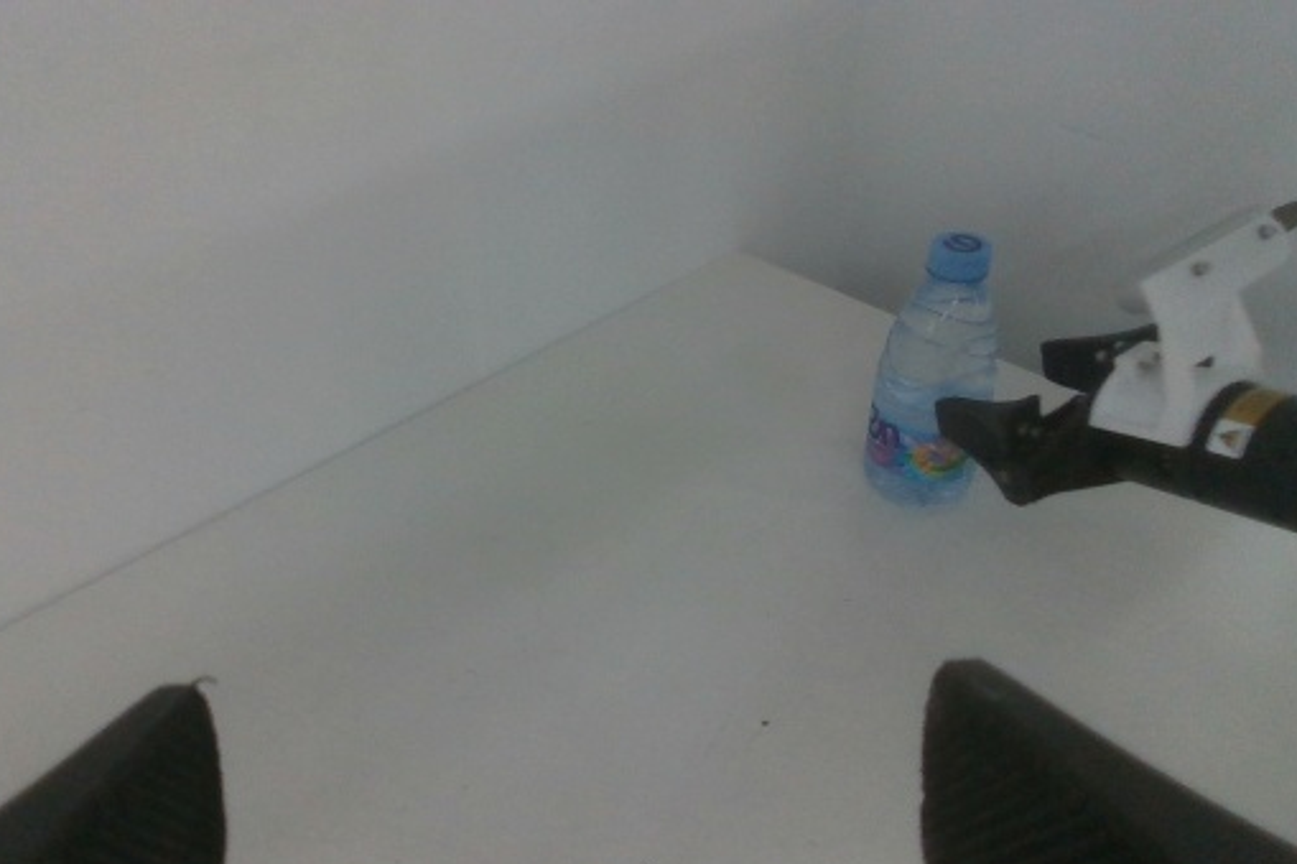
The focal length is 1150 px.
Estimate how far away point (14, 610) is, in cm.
68.0
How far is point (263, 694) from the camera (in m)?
0.630
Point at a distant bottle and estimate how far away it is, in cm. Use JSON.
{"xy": [933, 383], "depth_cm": 63.7}
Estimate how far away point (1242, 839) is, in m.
0.081
